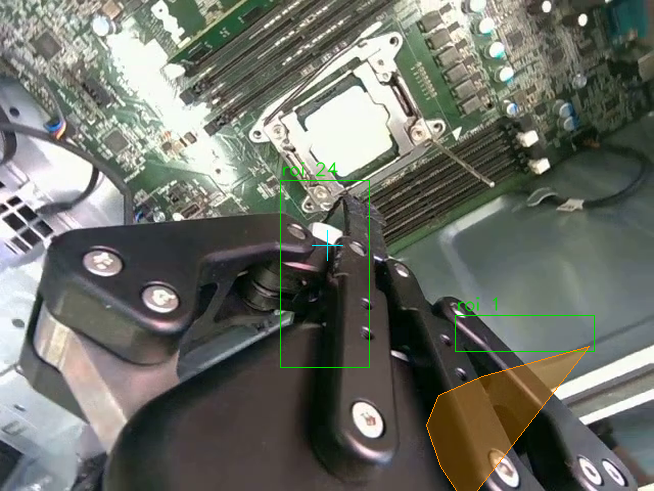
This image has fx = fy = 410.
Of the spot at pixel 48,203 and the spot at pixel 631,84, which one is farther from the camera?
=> Of the pair the spot at pixel 631,84 and the spot at pixel 48,203, the one farther out is the spot at pixel 48,203.
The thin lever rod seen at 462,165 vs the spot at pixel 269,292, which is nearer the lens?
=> Looking at the thin lever rod seen at 462,165 and the spot at pixel 269,292, what sits nearer the lens is the spot at pixel 269,292.
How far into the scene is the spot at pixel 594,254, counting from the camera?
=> Looking through the camera, the spot at pixel 594,254 is about 192 millimeters away.
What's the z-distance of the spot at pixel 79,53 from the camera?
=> Measured from the camera, the spot at pixel 79,53 is 222 millimeters away.
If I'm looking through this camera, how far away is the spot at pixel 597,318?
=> The camera sees the spot at pixel 597,318 at a depth of 162 millimeters.
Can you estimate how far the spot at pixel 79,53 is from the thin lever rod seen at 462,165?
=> The actual distance between the thin lever rod seen at 462,165 and the spot at pixel 79,53 is close to 231 millimeters.
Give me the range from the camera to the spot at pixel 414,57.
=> From where the picture was taken, the spot at pixel 414,57 is about 226 millimeters away.
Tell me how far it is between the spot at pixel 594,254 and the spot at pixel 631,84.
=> The distance of the spot at pixel 594,254 from the spot at pixel 631,84 is about 117 millimeters.
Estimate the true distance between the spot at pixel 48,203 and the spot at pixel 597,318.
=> The actual distance between the spot at pixel 48,203 and the spot at pixel 597,318 is close to 322 millimeters.
